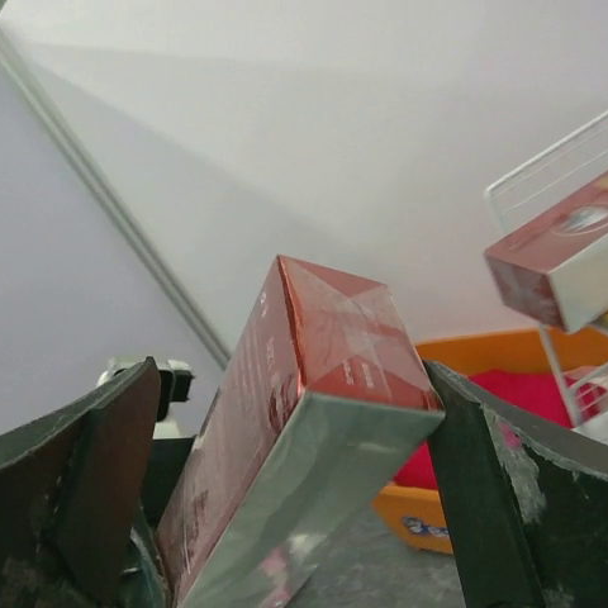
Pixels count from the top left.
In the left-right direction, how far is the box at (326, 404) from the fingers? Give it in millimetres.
right by 9
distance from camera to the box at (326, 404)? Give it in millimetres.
114
